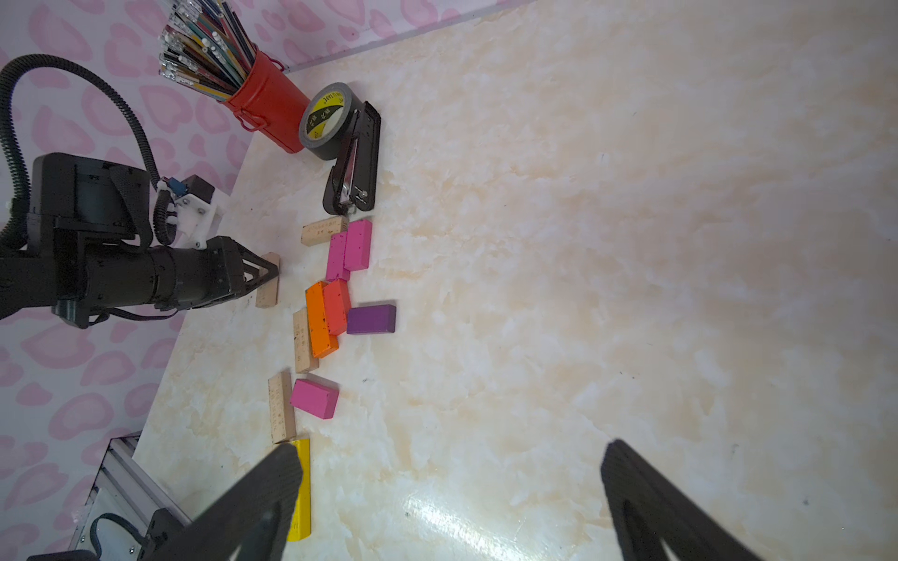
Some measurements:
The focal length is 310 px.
For a loop over y counting down from height-1 in top-left-origin pixel coordinates, which is reached first, the orange block @ x=325, y=345 or the plain wood block @ x=319, y=230?
The orange block.
Suppose a hand presses on the camera-view right side of the purple block @ x=369, y=318 and shoves it sideways; will the purple block @ x=369, y=318 go away from the gripper or toward the gripper?
Away from the gripper.
